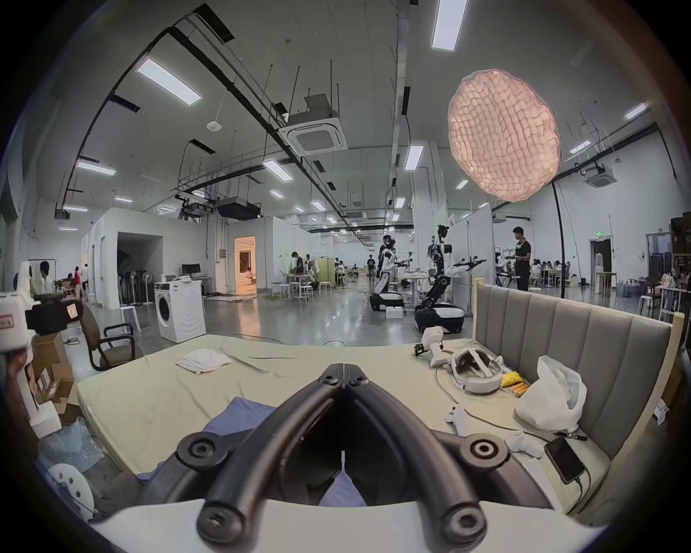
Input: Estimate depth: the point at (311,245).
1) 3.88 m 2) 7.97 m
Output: 2) 7.97 m
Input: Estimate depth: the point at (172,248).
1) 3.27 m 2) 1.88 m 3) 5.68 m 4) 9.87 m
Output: 3) 5.68 m
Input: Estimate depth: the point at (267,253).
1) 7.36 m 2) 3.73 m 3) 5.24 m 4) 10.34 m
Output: 1) 7.36 m
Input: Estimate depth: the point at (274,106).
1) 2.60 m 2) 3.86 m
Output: 2) 3.86 m
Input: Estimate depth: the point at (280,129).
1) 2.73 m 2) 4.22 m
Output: 1) 2.73 m
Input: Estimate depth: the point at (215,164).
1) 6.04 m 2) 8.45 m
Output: 1) 6.04 m
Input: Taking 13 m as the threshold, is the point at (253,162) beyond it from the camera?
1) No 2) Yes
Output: 1) No
